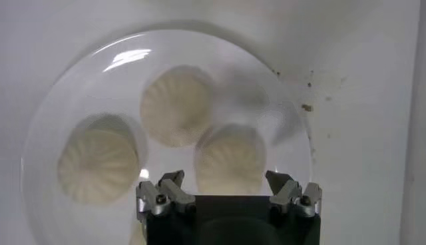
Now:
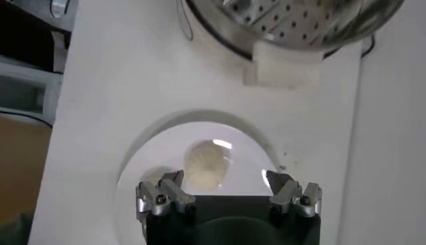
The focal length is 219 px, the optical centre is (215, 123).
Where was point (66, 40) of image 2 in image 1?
out of view
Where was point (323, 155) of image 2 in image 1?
[371, 84]
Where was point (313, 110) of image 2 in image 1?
[351, 11]
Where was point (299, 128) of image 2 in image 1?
[329, 41]
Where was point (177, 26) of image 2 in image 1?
out of view
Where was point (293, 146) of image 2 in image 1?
[322, 71]
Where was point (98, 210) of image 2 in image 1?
[9, 191]
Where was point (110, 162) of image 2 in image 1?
[21, 114]
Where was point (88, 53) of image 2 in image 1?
out of view
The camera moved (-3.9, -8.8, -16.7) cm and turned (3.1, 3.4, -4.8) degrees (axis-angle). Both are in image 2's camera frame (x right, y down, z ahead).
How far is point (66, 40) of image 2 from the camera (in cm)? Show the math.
Match in image 1: out of view, so can't triangulate
Depth ≈ 83.4 cm
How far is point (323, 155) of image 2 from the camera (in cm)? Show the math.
Match in image 1: (371, 84)
Lens distortion: small
With the camera's turn undone = (371, 84) rotated by (-3.1, -3.4, 4.8) degrees = (353, 109)
Shift in y = 109 - 155 = -46 px
Pixels from centre = 109 - 123 = -14 px
Depth = (focal length * move down - pixels from centre * move ahead) / shift = (219 * (-8.8) - (-14) * (-16.7)) / (-46) = (-1927.2 - 233.8) / (-46) = -2161 / (-46) = 47.0 cm
